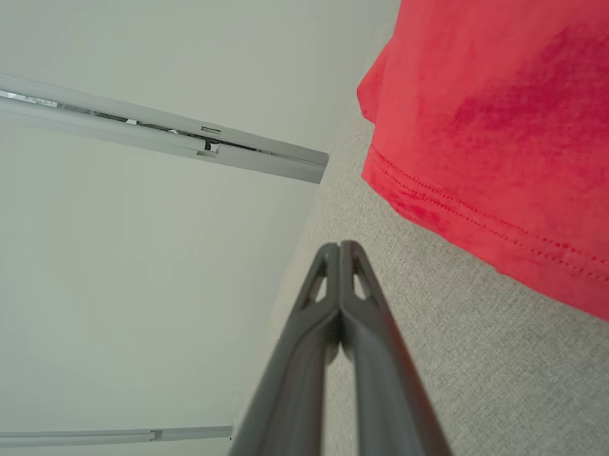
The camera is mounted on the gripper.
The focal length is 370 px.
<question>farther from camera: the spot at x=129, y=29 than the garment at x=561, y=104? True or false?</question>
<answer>True</answer>
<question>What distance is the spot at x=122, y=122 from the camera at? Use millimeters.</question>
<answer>Roughly 679 millimeters</answer>
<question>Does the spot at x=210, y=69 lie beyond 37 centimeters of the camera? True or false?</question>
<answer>True</answer>
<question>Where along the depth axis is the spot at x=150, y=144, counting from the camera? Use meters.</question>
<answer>Roughly 0.709 meters</answer>
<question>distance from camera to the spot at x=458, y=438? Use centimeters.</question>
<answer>Roughly 19.0 centimeters</answer>
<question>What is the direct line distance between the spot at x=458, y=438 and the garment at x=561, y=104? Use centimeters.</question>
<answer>Roughly 16.7 centimeters</answer>
